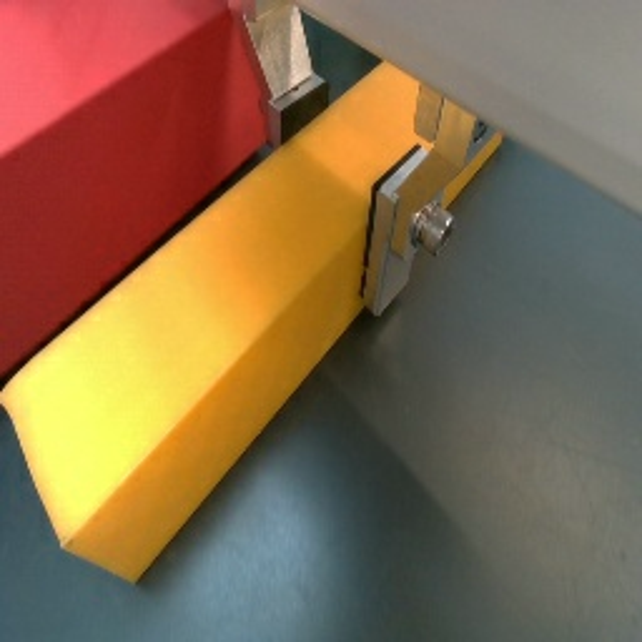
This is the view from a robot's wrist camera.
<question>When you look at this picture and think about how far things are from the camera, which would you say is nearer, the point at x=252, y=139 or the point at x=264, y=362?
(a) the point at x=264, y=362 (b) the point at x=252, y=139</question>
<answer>(a)</answer>
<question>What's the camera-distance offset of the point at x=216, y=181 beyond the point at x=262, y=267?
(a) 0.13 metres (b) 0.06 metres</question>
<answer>(b)</answer>
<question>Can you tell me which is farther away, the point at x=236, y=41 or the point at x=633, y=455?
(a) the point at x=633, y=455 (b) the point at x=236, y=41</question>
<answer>(b)</answer>
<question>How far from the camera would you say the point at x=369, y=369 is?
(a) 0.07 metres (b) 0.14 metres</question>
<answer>(b)</answer>
